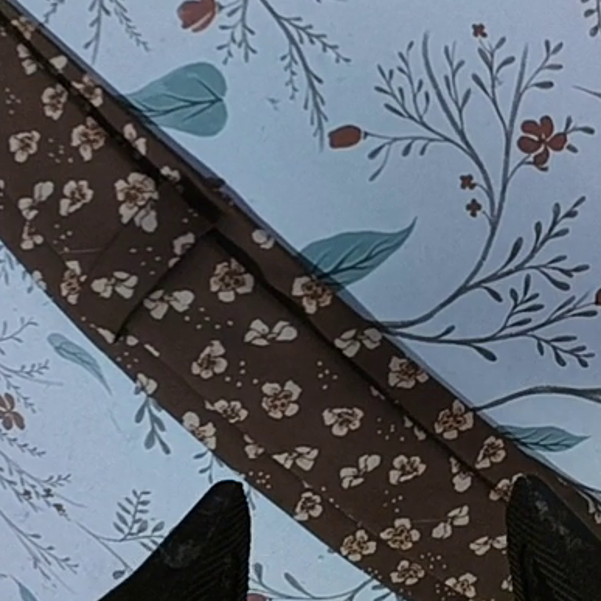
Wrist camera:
Along the gripper's pointing direction, the fabric at (112, 221) lies ahead of the fingertips by 50 mm.
In the wrist camera view, aligning the jaws with the fabric at (112, 221) takes a move of 67 mm to the left and 36 mm up.
